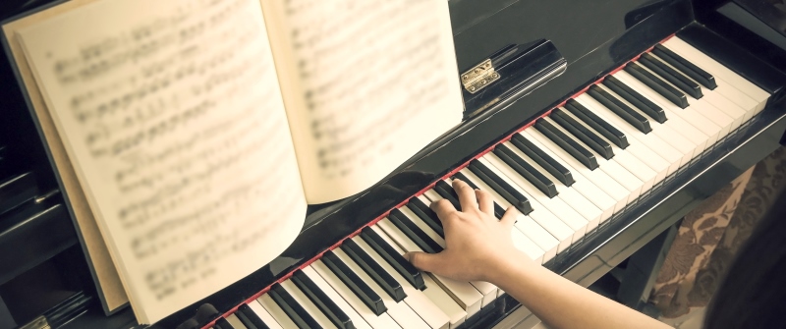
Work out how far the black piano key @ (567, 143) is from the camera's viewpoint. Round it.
It's 1.4m away.
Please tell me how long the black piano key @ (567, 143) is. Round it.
I'd guess 0.1m.
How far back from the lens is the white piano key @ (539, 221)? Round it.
The depth is 1.3m.
